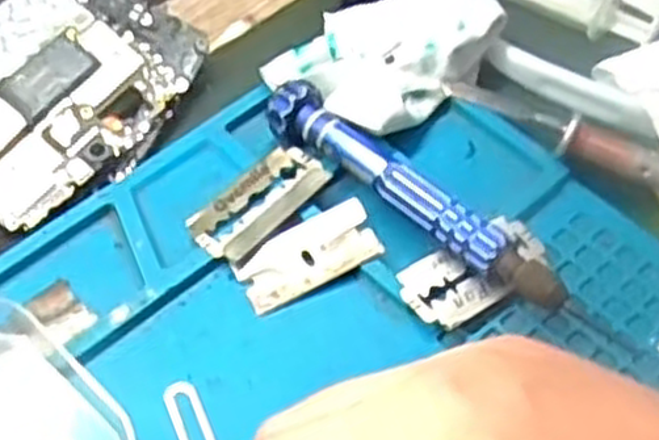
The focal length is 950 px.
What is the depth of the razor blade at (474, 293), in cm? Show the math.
Opposite edges: (411, 310), (533, 235)
True span across the line of sight ≈ 3.9 cm
Apparent span = √((533 − 411)² + (310 − 235)²) = 143 px
Distance from the camera = focal length × true span / apparent span = 950 × 3.9 / 143 = 25.9 cm
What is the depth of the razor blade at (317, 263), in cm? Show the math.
Opposite edges: (238, 281), (367, 214)
True span across the line of sight ≈ 4.0 cm
Apparent span = √((367 − 238)² + (281 − 214)²) = 145 px
Distance from the camera = focal length × true span / apparent span = 950 × 4.0 / 145 = 26.2 cm
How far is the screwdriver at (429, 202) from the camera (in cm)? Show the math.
Opposite edges: (270, 93), (561, 306)
True span across the line of sight ≈ 10.0 cm
Apparent span = √((561 − 270)² + (306 − 93)²) = 361 px
Distance from the camera = focal length × true span / apparent span = 950 × 10.0 / 361 = 26.3 cm
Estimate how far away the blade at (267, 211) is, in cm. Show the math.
Opposite edges: (203, 249), (310, 155)
True span across the line of sight ≈ 4.1 cm
Apparent span = √((310 − 203)² + (249 − 155)²) = 142 px
Distance from the camera = focal length × true span / apparent span = 950 × 4.1 / 142 = 27.4 cm
